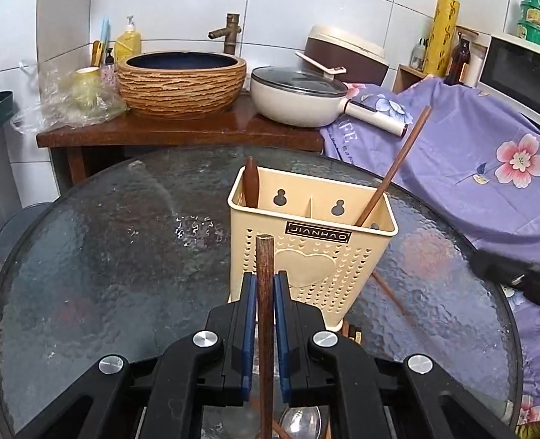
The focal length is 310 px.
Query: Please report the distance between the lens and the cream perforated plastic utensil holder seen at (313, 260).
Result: 26.5 centimeters, roughly.
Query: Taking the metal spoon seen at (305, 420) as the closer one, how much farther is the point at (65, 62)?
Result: About 46.9 centimeters.
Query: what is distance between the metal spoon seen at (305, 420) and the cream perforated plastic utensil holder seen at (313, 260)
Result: Approximately 15.7 centimeters.
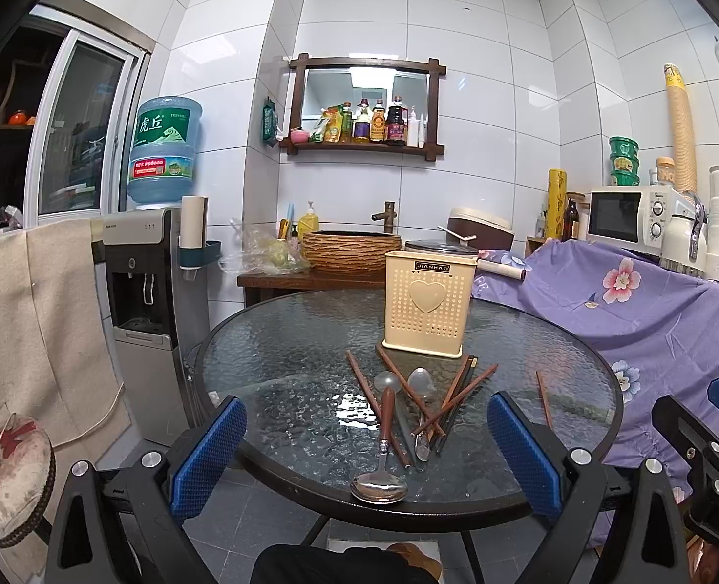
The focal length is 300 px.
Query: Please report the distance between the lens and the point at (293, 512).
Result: 77.9 centimeters, roughly.
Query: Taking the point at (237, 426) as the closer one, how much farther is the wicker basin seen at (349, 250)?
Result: About 91.9 centimeters.
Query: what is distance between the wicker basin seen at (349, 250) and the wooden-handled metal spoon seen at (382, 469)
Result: Approximately 84.3 centimeters.
